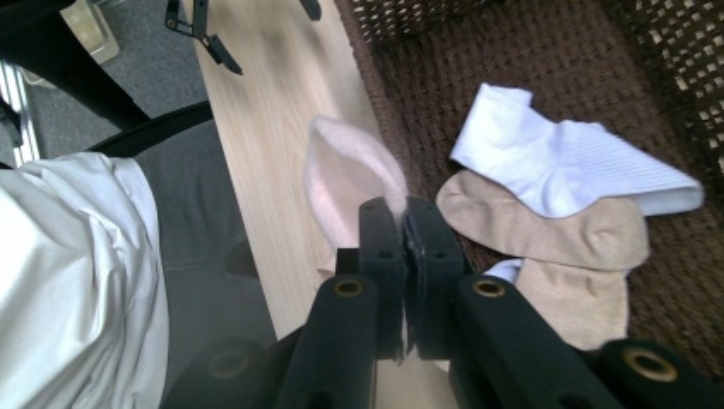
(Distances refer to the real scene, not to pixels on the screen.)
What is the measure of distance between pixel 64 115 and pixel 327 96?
4.127 ft

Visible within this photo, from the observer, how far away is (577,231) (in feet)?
0.980

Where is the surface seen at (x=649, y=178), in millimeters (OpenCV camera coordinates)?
(227, -20, 291)

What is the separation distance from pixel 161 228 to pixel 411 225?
0.433 meters

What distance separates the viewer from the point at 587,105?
33.8cm

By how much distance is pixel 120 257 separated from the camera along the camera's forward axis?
38.9cm

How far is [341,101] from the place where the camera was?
37.7cm

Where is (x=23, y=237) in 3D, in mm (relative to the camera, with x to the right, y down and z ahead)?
(-314, 30, 342)

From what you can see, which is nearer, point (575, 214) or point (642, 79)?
point (575, 214)

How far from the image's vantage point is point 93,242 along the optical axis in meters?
0.379

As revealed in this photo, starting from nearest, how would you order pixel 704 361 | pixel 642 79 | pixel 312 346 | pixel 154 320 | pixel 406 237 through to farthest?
pixel 312 346 → pixel 406 237 → pixel 704 361 → pixel 642 79 → pixel 154 320

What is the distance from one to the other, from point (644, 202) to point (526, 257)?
0.106 metres

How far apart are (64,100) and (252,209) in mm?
1257

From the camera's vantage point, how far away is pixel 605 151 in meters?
0.305

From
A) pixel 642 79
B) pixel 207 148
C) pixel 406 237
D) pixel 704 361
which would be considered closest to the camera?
pixel 406 237

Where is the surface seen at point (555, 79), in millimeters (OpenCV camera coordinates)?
(181, -117, 346)

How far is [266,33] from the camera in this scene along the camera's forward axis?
0.404 m

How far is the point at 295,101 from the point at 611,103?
0.300m

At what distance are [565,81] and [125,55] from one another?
1.327m

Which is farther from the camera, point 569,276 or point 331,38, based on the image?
point 331,38

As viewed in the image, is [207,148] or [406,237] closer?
[406,237]

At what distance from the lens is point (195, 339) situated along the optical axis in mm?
425

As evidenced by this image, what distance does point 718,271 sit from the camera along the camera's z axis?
30.0 centimetres
